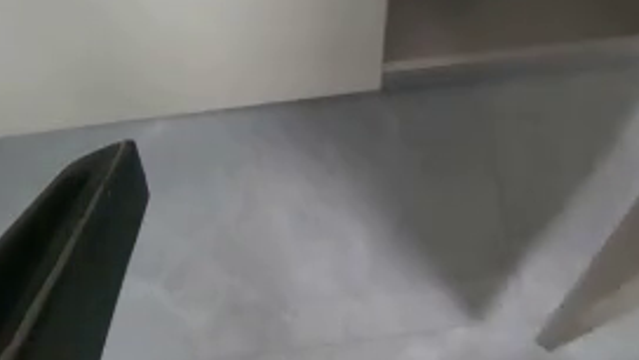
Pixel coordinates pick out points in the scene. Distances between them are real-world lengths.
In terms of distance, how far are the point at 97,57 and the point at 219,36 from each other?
3.85 inches

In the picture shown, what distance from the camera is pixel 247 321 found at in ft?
2.53

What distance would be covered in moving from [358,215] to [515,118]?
209mm

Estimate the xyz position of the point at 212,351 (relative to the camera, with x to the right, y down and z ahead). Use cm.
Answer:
(-10.6, 16.9, 76.1)

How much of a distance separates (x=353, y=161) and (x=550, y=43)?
0.794 ft

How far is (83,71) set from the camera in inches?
24.93

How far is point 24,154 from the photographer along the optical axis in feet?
2.69

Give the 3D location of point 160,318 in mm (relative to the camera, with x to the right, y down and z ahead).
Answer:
(-158, 138, 770)

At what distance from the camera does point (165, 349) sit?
0.76 metres

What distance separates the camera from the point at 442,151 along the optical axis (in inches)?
32.54

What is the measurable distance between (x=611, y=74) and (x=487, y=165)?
0.611 ft

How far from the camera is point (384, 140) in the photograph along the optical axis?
833mm

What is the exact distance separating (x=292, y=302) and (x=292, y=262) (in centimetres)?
4.1

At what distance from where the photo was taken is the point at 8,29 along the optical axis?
56.7 centimetres

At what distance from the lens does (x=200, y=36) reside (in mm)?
609

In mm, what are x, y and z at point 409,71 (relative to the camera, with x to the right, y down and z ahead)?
(85, -102, 717)

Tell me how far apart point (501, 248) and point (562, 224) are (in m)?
0.07

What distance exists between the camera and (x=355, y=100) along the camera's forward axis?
849 millimetres
